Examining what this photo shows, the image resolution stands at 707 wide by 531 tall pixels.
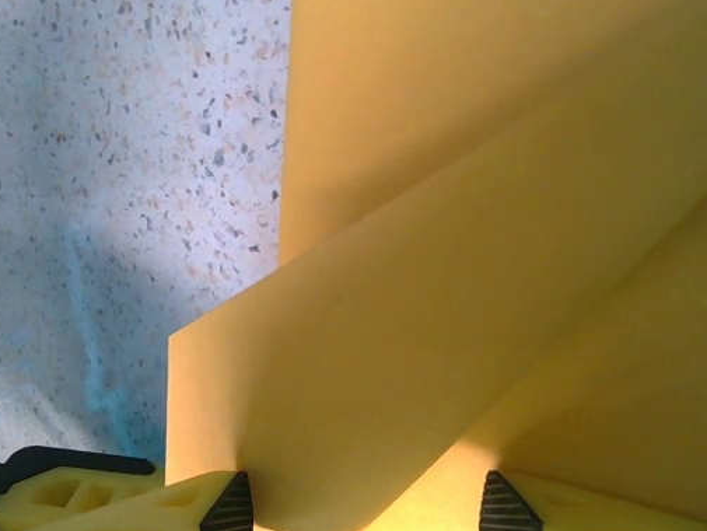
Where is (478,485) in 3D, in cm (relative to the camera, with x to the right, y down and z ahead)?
(2.1, 3.6, 8.8)

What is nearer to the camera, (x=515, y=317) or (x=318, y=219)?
(x=515, y=317)

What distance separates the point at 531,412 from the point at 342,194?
4.4 cm

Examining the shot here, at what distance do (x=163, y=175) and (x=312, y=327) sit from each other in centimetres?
7.6

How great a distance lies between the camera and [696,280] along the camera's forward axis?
64 millimetres

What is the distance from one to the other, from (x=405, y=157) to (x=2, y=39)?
0.17 m

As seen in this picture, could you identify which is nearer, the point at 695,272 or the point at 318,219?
the point at 695,272

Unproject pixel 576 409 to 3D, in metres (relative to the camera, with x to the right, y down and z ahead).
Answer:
(0.031, 0.020, 0.075)

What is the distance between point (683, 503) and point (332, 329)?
0.174 ft

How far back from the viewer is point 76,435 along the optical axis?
8.66 inches

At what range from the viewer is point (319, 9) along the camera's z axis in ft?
0.28

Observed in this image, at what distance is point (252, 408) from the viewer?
0.09 m

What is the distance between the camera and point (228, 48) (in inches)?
4.37

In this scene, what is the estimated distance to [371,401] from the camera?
80 millimetres

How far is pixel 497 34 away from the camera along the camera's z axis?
0.07 meters

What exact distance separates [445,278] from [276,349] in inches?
1.11

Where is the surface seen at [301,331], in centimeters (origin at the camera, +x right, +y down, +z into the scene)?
(-0.8, 1.0, 8.0)

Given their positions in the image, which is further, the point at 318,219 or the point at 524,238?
the point at 318,219

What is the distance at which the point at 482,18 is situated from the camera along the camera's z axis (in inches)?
2.74

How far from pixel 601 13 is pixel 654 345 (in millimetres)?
40

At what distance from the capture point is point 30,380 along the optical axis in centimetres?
24.3
